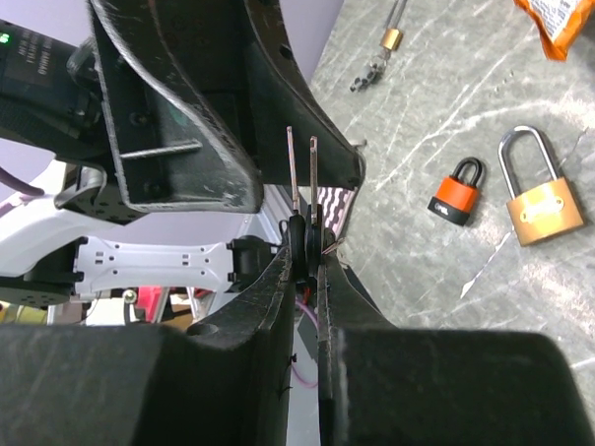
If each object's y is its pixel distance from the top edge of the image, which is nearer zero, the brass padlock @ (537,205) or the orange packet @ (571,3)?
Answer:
the orange packet
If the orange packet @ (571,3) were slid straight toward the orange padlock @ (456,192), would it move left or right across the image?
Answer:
left
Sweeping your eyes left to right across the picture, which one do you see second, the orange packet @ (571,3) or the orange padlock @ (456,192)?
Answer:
the orange packet
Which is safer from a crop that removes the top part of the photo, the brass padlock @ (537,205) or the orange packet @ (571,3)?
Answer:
the brass padlock
